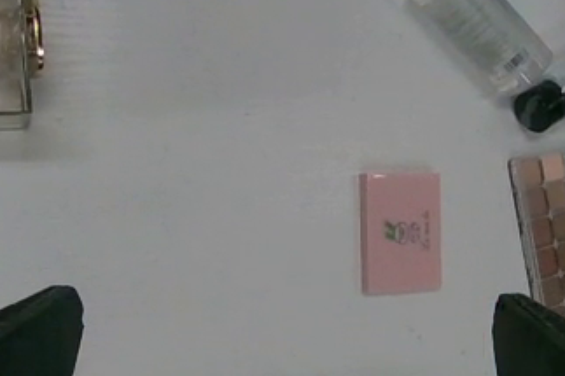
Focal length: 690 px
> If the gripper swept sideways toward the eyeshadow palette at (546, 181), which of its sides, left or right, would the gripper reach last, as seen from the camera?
Right.
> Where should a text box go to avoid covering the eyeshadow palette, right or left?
Left.
